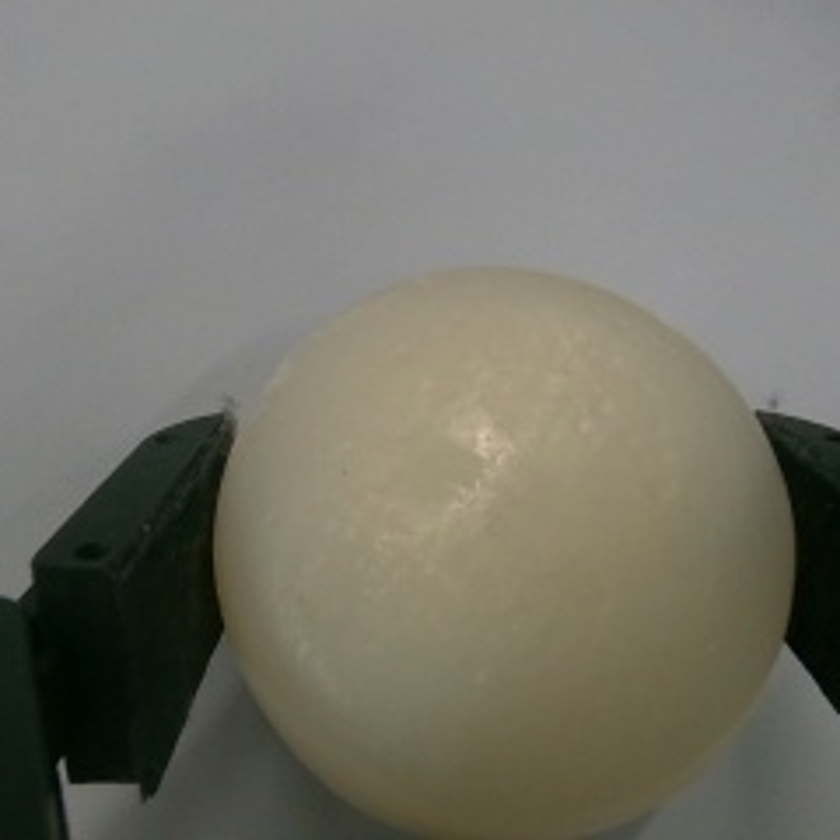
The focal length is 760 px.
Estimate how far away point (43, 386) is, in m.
0.122
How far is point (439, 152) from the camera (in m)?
0.145
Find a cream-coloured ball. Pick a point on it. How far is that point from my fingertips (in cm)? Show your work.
Where the fingertips would meet: at (474, 470), depth ≈ 11.4 cm
Cream-coloured ball: at (505, 561), depth ≈ 6.9 cm
Forward = object depth - fingertip depth = 6.9 - 11.4 = -4.5 cm
Right of the fingertips ≈ -0.1 cm
Down from the fingertips ≈ 0.5 cm
Distance = √(forward² + right² + down²) = √((-4.5)² + (-0.1)² + 0.5²) = 4.5 cm
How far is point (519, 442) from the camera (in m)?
0.072
